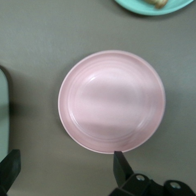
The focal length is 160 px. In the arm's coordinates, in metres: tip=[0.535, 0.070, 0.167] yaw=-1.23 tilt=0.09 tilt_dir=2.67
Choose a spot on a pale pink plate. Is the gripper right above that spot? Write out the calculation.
Pale pink plate: at (112, 101)
Where the gripper would land: (77, 118)
Error right in the image ~ 0.069 m
Error up in the image ~ 0.034 m
Image right, in the arm's axes = (cos(yaw), sin(yaw)) = (cos(-1.23), sin(-1.23)) = (0.334, -0.942)
Image up, in the arm's axes = (-sin(yaw), cos(yaw)) = (0.942, 0.334)
Move = error right * image right + error up * image up = 0.069 * (0.334, -0.942) + 0.034 * (0.942, 0.334) = (0.055, -0.054) m
Target = tip + move = (0.535, 0.070) + (0.055, -0.054) = (0.590, 0.016) m
Length of the move = sqrt(0.055**2 + (-0.054)**2) = 0.077 m
Lined up (within 0.02 m)? 0.077 >= 0.02, so no
